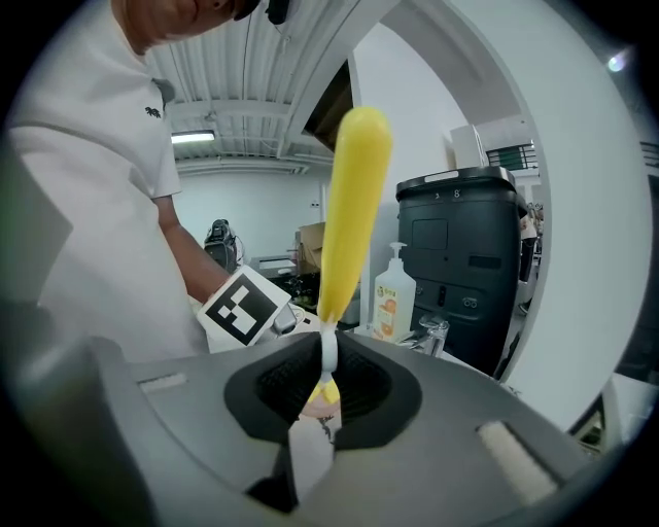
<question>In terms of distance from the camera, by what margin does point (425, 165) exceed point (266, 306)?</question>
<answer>36.0 in</answer>
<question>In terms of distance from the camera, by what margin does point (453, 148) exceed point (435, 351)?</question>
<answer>39.8 in</answer>
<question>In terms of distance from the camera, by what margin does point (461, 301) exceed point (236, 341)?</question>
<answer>14.3 in</answer>
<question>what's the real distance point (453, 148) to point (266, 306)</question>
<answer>90.3 in</answer>
